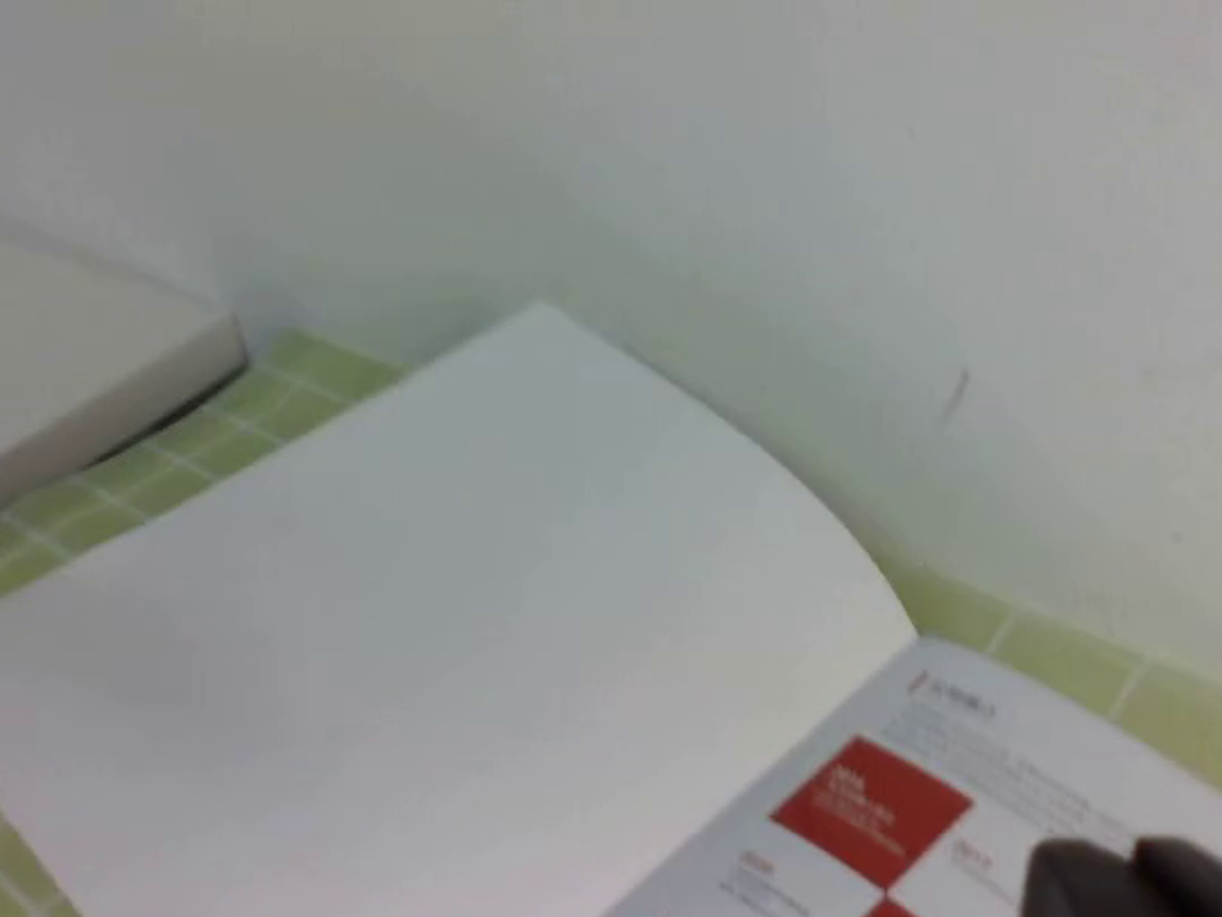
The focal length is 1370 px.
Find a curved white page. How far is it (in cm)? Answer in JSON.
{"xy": [340, 736], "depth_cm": 44.5}
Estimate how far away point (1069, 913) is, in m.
0.103
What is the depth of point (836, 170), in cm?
45.6
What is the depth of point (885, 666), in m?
0.509
